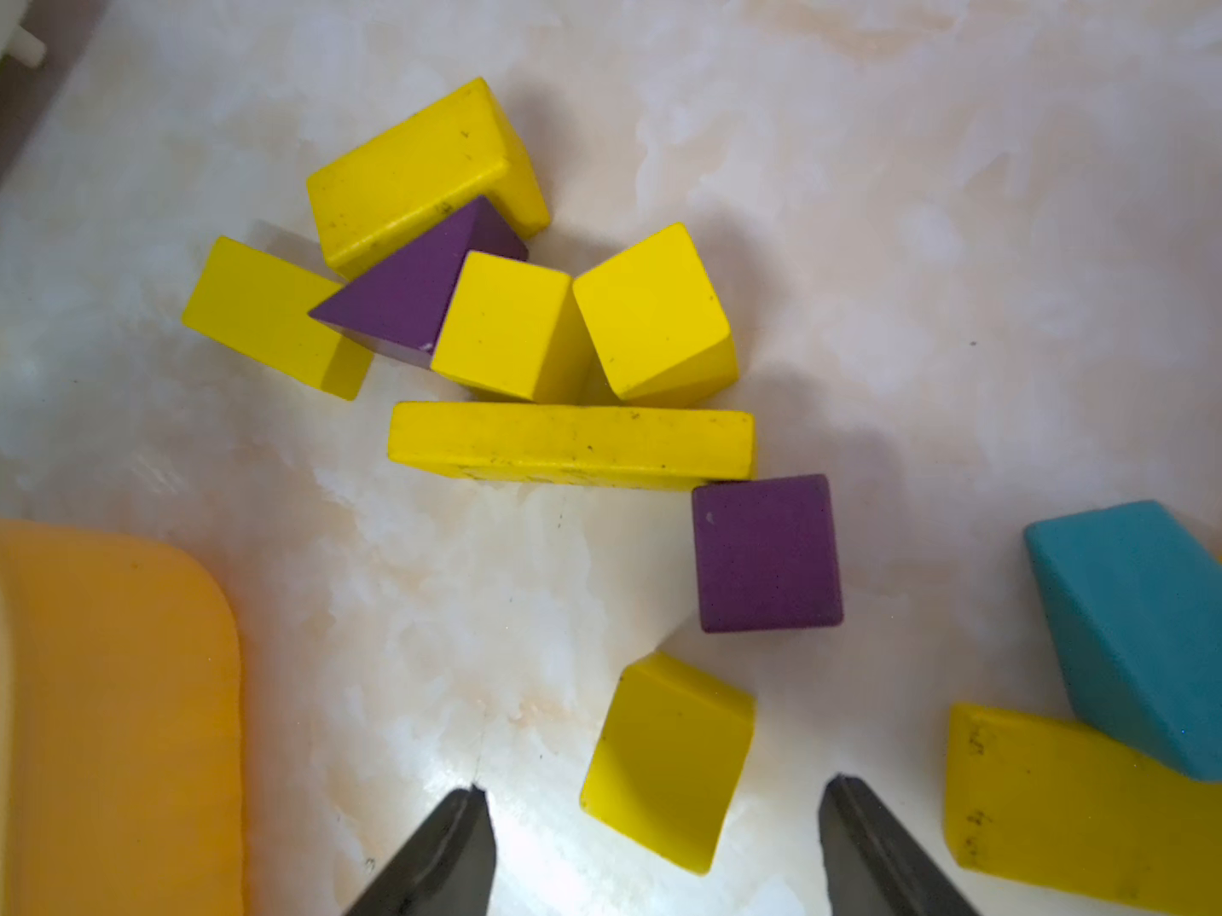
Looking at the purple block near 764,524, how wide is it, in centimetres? Maybe 2.9 cm.
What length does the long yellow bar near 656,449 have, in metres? Roughly 0.089 m at its longest.
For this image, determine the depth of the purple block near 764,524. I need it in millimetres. It's roughly 122 mm from the lens.
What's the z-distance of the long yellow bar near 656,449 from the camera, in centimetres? About 12.8 cm.
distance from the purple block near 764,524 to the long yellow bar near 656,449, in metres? About 0.028 m.
